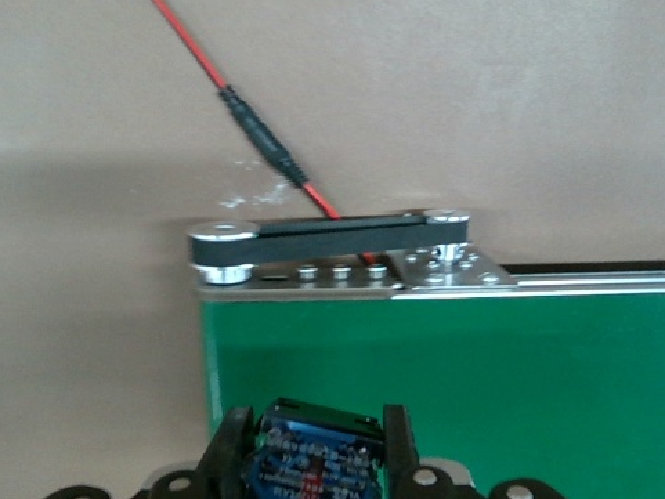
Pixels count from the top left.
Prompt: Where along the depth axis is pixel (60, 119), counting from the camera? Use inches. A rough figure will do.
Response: 10

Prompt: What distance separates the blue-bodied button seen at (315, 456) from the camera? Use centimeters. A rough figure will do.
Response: 14

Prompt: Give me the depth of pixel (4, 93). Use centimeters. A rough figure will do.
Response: 25

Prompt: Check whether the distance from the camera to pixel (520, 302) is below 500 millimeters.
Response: yep

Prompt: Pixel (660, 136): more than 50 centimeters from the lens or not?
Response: nope

